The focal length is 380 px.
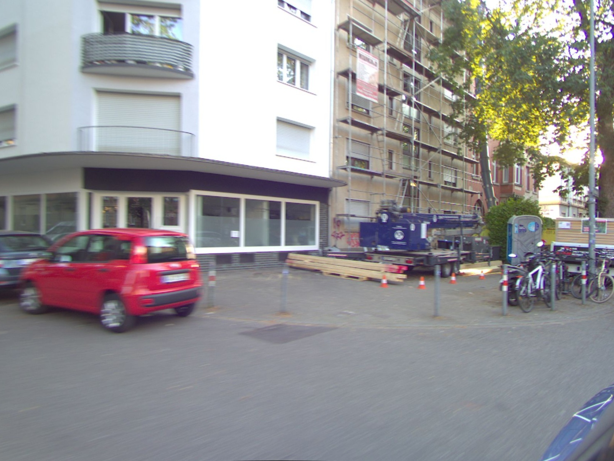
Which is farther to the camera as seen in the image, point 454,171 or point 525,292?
point 454,171

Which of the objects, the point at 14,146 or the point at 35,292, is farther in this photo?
the point at 14,146

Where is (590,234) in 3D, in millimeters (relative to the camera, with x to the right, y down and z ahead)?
(8589, 102, 12248)

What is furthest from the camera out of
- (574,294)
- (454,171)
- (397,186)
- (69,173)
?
(454,171)

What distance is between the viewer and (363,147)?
18.8m

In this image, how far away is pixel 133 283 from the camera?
5.46 m

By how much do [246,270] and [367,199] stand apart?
8.33m

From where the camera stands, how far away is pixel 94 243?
234 inches

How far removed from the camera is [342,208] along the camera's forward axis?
17.5 m

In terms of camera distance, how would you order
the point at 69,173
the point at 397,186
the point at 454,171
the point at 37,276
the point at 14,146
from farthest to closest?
the point at 454,171 > the point at 397,186 > the point at 14,146 > the point at 69,173 > the point at 37,276

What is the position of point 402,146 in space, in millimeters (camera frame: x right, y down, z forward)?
(5154, -4384, 21035)

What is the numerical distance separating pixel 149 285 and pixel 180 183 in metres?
7.03

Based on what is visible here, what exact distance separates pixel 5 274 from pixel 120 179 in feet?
16.3

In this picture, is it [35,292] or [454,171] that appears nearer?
[35,292]

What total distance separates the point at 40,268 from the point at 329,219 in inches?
465

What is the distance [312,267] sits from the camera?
45.4ft

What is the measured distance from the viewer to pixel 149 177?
38.7ft

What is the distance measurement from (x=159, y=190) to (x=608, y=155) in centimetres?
1843

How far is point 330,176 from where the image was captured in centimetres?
1665

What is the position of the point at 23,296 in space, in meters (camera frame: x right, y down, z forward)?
(-5.15, 1.14, 6.59)

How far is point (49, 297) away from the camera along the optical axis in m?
6.25

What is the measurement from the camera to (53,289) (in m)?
6.19

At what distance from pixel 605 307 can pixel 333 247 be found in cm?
869
